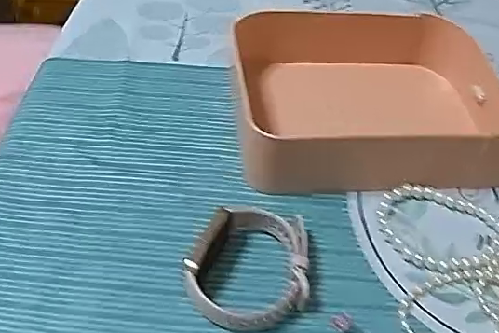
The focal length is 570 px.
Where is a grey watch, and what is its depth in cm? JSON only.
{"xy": [228, 220], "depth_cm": 29.4}
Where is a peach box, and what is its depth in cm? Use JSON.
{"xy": [347, 102], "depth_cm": 38.6}
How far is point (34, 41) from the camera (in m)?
0.608
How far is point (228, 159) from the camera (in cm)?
34.4
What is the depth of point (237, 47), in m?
0.340
